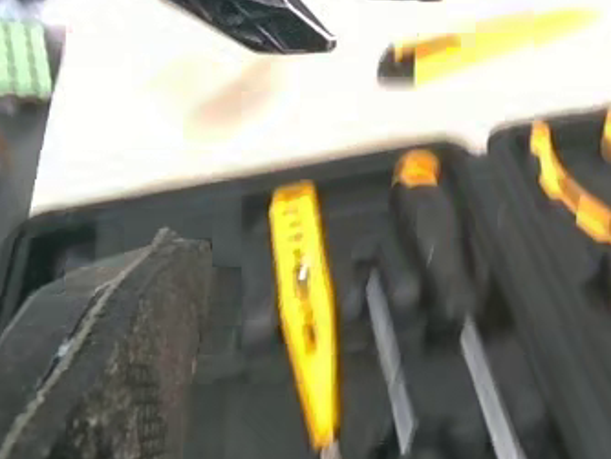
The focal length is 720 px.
**How far does the surface at <235, 94> sit from the surface at <101, 158> in cm?**
about 8 centimetres

**I want to know how far the surface at <97, 183> is from the camera. Measure in cm.**
about 36 centimetres

**depth of the surface at <96, 222>
Measure in cm.**
about 31 centimetres

**Depth of the surface at <101, 158> from the viewer in cm?**
about 37 centimetres

**Tell me how far it is between the surface at <97, 183> and the surface at <46, 359>. Measure in cm.**
about 30 centimetres

**At what distance from the camera does the surface at <372, 103> appear in cm?**
about 37 centimetres

